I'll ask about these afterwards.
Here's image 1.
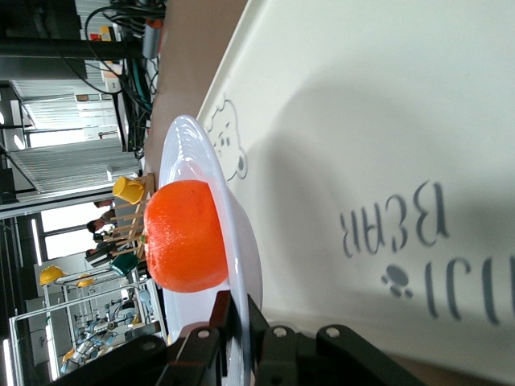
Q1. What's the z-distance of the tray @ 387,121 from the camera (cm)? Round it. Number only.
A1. 17

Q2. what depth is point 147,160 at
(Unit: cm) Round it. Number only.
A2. 101

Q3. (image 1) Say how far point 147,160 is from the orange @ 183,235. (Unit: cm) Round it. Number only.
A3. 90

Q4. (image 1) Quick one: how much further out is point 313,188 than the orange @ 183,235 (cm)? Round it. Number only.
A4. 5

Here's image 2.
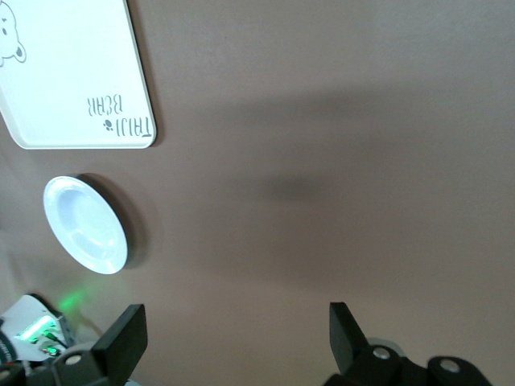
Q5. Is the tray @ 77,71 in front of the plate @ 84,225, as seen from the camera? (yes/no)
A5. Yes.

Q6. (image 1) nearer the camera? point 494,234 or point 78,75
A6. point 494,234

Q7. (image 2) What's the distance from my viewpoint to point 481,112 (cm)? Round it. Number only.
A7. 31

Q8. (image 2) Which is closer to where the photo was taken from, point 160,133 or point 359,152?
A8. point 359,152

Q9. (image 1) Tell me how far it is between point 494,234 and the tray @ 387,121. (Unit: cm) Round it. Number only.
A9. 7

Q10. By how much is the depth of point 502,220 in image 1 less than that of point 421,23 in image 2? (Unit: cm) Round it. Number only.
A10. 17

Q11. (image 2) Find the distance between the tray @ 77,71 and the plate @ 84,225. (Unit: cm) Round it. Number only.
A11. 32

